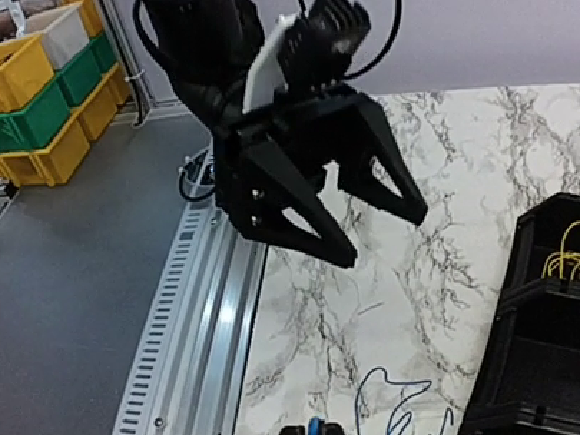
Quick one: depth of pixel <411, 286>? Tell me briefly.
It's roughly 50.4cm from the lens.

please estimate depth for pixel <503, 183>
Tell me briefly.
58.2cm from the camera.

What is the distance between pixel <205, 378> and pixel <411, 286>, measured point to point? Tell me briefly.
That's roughly 23.2cm.

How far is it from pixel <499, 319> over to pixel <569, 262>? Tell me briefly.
My estimate is 10.3cm.

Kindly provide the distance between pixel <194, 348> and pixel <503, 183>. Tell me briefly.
Approximately 41.9cm.

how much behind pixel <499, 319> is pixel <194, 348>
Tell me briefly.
Depth difference is 9.4cm.

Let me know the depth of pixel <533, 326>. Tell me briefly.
Depth: 41.1cm.

